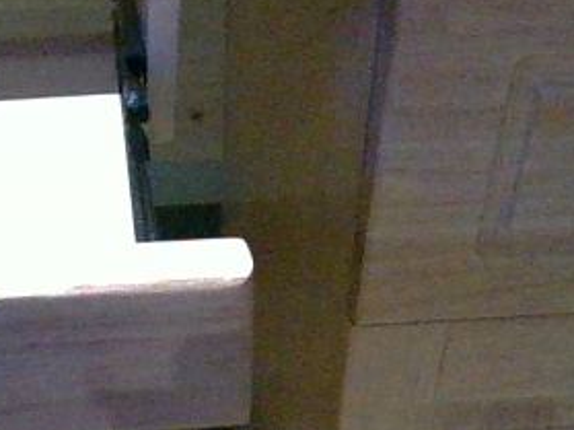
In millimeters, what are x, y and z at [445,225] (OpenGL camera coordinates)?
(81, -6, -446)

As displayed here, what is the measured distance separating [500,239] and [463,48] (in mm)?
112

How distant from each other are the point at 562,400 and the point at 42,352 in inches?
16.45

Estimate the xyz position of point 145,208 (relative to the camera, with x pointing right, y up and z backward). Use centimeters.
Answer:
(-5.1, 0.2, -28.9)

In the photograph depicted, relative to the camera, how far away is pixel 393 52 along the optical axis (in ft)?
1.29

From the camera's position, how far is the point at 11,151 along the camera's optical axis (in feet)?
1.04

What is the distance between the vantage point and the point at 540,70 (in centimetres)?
41.0

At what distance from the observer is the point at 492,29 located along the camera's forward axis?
1.299ft

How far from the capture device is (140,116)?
0.38 m

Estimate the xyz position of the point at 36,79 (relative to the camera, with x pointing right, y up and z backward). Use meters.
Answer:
(-0.123, 0.067, -0.397)

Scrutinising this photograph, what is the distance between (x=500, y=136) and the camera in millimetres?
424

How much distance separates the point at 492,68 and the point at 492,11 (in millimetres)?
27

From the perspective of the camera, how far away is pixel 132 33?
39.4 cm

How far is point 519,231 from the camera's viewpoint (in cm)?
45.5

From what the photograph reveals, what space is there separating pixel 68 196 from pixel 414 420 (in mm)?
312

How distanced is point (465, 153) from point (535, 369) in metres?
0.16

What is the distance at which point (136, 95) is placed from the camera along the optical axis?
1.254ft
